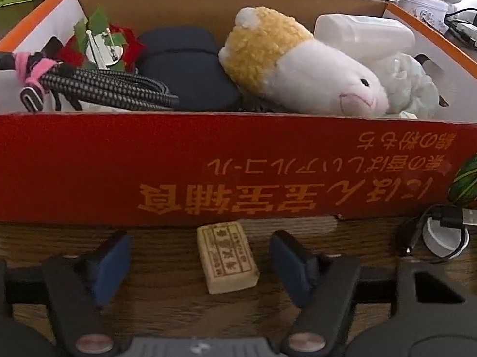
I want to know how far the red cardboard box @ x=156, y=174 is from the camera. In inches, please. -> From where the picture was taken, the red cardboard box @ x=156, y=174 is about 6.0 inches away.
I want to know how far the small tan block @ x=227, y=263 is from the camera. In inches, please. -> From where the picture was taken, the small tan block @ x=227, y=263 is about 6.1 inches away.
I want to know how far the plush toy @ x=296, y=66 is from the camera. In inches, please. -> From where the picture was taken, the plush toy @ x=296, y=66 is about 8.6 inches away.
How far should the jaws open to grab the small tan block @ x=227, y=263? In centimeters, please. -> The real-world width of the small tan block @ x=227, y=263 is close to 2.3 centimeters.
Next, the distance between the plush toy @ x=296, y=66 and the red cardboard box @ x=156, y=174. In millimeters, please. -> From the plush toy @ x=296, y=66 to the red cardboard box @ x=156, y=174 it is 121 millimeters.
